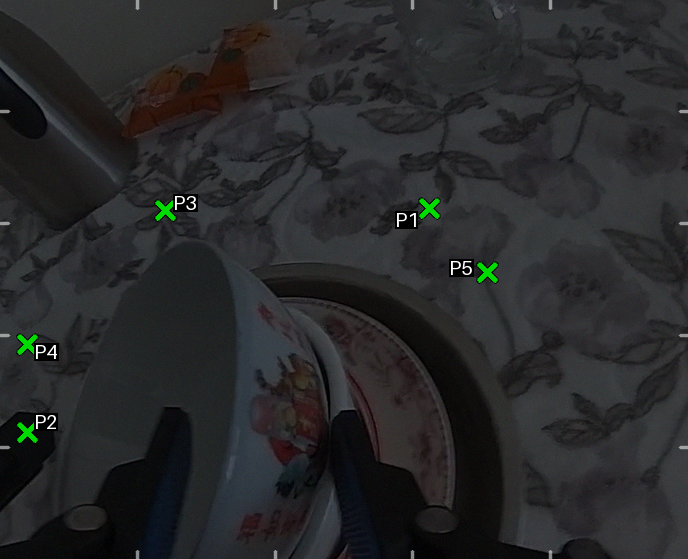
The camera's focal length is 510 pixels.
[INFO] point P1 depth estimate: 0.318 meters
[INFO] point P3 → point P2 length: 0.273 meters
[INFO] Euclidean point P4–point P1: 0.343 meters
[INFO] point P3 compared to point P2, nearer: Point P2
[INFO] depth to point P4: 0.376 meters
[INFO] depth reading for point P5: 0.284 meters
